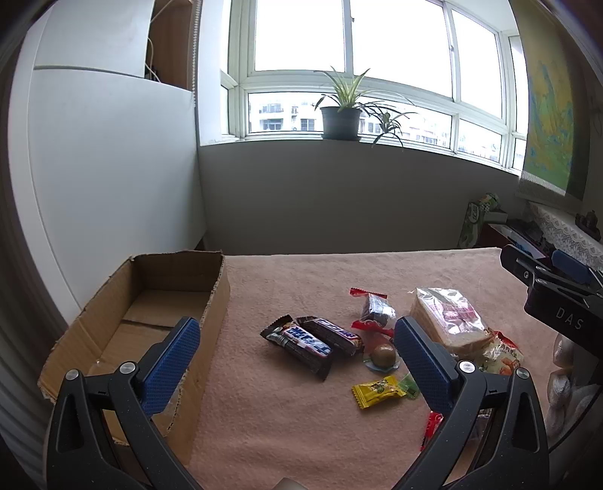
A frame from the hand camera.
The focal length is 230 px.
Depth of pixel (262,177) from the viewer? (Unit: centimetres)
75.0 cm or so.
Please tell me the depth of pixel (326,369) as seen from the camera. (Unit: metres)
Maybe 0.208 m.
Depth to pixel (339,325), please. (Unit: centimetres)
Its depth is about 27.0 cm.
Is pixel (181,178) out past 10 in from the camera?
yep
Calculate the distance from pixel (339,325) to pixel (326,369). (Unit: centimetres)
~7.1 cm
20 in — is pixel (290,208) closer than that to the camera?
nope
